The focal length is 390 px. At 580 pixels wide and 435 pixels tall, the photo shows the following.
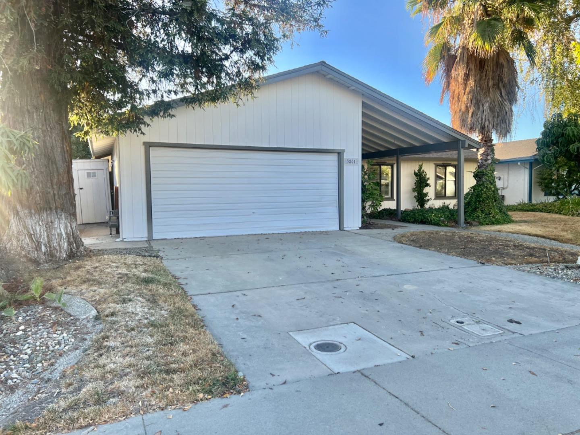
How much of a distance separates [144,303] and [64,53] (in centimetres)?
458

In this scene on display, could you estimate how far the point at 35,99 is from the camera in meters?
6.20

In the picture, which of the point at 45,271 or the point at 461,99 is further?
the point at 461,99

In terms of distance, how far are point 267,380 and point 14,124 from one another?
584 cm

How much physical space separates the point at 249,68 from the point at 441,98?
29.2 ft

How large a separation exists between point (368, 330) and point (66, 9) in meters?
6.63

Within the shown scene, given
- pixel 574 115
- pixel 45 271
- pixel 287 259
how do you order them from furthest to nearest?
1. pixel 574 115
2. pixel 287 259
3. pixel 45 271

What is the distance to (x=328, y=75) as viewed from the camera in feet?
37.0

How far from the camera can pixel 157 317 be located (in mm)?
4297

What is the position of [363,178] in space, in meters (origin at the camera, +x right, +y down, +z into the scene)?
(2.52, -1.35, 13.27)

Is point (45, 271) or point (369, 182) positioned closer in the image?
point (45, 271)

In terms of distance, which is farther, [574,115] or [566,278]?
[574,115]

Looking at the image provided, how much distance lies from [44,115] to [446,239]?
9.23 metres

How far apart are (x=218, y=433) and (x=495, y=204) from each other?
13513mm

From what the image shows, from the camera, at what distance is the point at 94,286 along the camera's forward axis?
5184 mm

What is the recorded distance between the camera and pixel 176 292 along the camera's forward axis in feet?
17.4

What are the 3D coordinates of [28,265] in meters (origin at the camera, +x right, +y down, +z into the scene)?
(-4.16, 0.76, 6.14)

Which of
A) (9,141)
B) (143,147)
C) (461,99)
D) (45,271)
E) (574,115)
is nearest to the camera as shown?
(9,141)

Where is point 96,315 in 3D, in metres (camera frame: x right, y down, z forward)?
(-2.11, 1.07, 4.21)

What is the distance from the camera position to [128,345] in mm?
3604

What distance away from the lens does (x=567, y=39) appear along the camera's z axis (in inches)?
574

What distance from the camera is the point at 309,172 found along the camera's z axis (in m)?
11.8

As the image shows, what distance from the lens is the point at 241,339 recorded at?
3.95m
